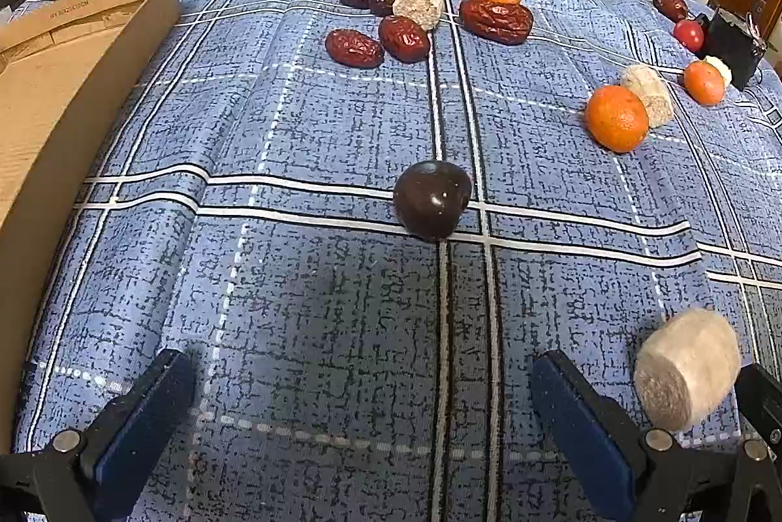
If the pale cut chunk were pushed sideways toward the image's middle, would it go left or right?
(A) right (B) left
B
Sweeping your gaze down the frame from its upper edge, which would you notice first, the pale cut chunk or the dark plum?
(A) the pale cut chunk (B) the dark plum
B
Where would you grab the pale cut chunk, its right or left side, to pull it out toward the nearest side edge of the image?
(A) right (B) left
A
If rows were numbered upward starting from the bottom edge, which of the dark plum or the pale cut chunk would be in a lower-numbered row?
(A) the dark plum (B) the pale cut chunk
B
